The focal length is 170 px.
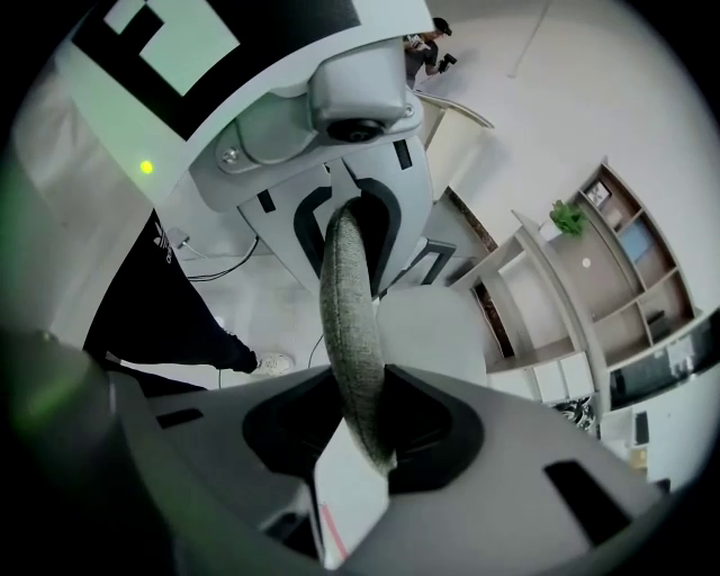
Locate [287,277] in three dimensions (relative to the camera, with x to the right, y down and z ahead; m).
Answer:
(-0.396, -0.028, 0.824)

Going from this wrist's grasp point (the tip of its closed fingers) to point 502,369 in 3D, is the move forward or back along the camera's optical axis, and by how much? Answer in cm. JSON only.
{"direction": "forward", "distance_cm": 64.5}

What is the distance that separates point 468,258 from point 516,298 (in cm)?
45.7

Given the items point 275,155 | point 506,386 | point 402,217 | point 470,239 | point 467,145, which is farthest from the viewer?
point 470,239

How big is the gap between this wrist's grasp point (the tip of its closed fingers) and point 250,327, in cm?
84.0

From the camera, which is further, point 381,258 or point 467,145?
point 467,145

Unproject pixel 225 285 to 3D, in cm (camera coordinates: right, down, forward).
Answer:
(-75.5, 1.3, 77.0)

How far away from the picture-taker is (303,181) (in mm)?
60

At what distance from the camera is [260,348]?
0.692 m

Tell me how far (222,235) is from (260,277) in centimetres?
29.8

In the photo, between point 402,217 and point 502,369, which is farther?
point 502,369

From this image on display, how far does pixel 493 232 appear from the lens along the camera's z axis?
1.129 m

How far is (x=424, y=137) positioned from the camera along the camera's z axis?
1.341 meters

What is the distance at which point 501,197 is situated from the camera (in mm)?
1007

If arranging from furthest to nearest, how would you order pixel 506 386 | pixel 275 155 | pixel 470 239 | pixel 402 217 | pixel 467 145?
pixel 470 239 > pixel 467 145 > pixel 506 386 > pixel 402 217 > pixel 275 155

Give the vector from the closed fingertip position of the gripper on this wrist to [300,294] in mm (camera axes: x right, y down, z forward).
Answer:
(-339, 9, 778)

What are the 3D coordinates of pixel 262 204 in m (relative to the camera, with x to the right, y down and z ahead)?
(-0.045, -0.035, 0.064)

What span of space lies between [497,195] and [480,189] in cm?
17.3

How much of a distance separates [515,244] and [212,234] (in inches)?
64.16

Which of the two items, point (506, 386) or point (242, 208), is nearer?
point (242, 208)

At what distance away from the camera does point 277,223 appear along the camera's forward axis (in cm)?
7.1

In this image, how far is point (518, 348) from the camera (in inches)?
30.44

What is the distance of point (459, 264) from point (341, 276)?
1.185 meters

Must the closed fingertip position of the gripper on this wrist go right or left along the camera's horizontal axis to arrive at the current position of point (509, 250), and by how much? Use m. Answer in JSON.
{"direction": "right", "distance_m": 0.828}

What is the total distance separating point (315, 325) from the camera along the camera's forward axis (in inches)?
32.58

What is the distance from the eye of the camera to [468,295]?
125.3cm

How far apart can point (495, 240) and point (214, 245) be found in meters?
1.830
